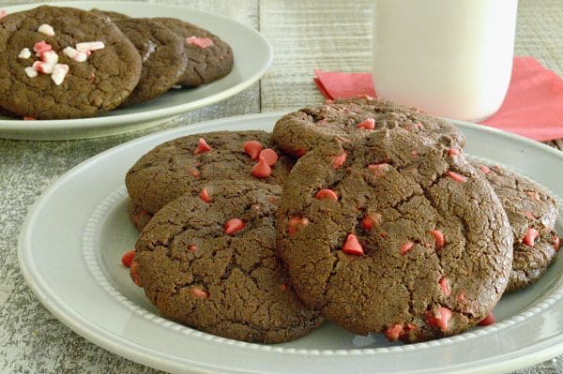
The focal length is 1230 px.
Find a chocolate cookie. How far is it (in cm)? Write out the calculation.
Location: (395, 237)
Opposite edges: (282, 196), (508, 278)
Size in the image = √((508 - 282)² + (278 - 196)²) = 240 px
Physical size ≈ 7.6 cm
Distance = focal length × physical size / size in the image = 1230 × 7.6 / 240 = 39.0 cm
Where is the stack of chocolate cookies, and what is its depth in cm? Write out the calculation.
Location: (334, 229)
Opposite edges: (135, 225), (555, 232)
Size in the image = √((555 - 135)² + (232 - 225)²) = 420 px
Physical size ≈ 13.5 cm
Distance = focal length × physical size / size in the image = 1230 × 13.5 / 420 = 39.5 cm
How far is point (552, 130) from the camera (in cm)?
57.9
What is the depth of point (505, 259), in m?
0.393
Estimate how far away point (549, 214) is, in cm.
44.2
